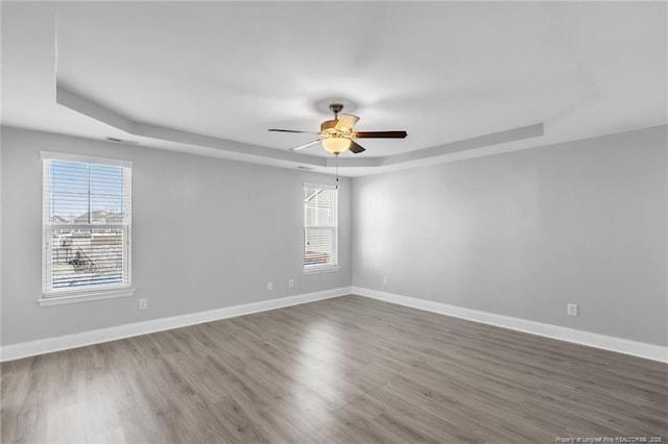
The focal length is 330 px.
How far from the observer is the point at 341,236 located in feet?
21.8

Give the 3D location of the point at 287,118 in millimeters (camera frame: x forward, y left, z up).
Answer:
(3562, 507, 1133)

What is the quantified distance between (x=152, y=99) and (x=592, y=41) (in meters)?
3.35

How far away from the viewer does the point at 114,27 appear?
1926mm

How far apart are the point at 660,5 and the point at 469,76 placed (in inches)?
45.2

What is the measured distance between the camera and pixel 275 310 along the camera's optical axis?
17.7ft

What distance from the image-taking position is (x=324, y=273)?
631cm

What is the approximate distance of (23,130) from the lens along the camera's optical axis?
3.47 metres

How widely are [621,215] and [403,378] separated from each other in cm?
304

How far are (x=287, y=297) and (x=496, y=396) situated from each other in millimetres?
3736

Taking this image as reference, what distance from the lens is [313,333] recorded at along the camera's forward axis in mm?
4254

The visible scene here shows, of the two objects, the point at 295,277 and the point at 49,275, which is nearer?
the point at 49,275

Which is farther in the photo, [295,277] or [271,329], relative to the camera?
[295,277]

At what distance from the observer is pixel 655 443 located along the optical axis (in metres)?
2.06

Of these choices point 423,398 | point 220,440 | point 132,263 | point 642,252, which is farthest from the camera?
point 132,263

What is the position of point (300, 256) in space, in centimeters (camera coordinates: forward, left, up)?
(591, 61, -63)

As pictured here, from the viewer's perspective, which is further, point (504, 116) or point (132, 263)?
point (132, 263)

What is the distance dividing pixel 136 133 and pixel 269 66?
216cm

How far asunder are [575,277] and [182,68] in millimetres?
4680

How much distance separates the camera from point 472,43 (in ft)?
6.86

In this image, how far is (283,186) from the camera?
223 inches

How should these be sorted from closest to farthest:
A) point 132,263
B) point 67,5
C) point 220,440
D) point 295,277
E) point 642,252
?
point 67,5, point 220,440, point 642,252, point 132,263, point 295,277

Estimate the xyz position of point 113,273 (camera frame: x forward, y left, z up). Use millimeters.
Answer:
(4039, 2731, -639)
